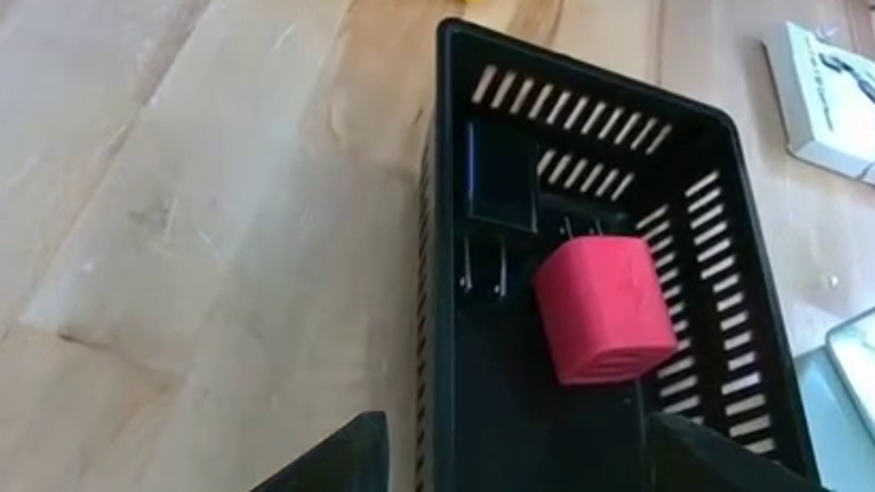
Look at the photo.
How much does the wrist need to advance for the fingertips to be even with the basket seen at x=522, y=463? Reply in plain English. The axial distance from the jaws to the basket seen at x=522, y=463 is 90 mm.
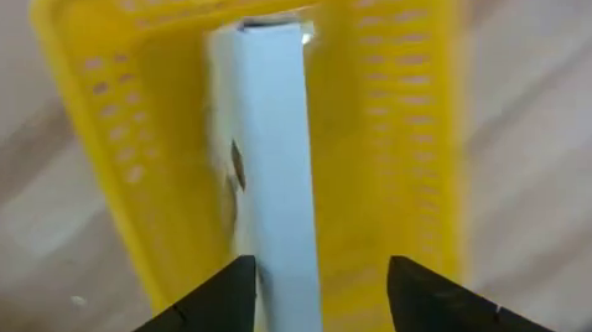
How much does the wrist need to advance for the fingertips to be even with the yellow bin seen at x=408, y=139? Reply in plain English. The axial distance from the jaws to the yellow bin seen at x=408, y=139 is 75 mm.
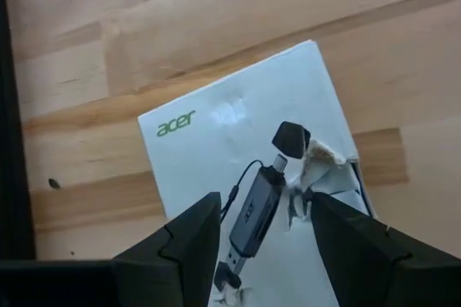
How much does the wrist need to advance for the fingertips to be even with the dark adapter seen at x=253, y=209? Reply in plain English. The axial distance from the jaws to the dark adapter seen at x=253, y=209 is 14 mm.
